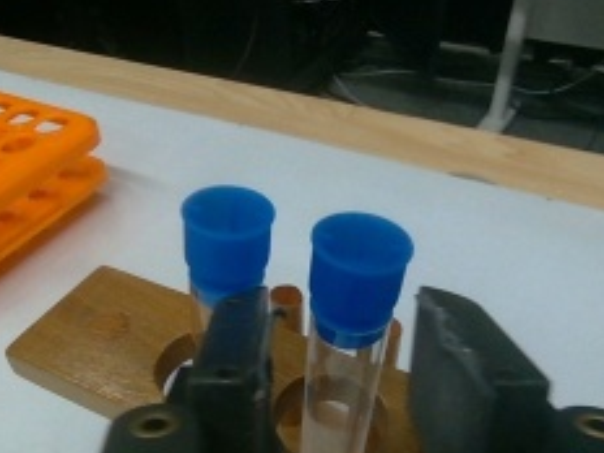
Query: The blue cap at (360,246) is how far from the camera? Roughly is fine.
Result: 0.09 metres
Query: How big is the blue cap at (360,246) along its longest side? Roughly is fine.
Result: 0.02 metres
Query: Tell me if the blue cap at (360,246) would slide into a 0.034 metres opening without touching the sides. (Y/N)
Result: Y
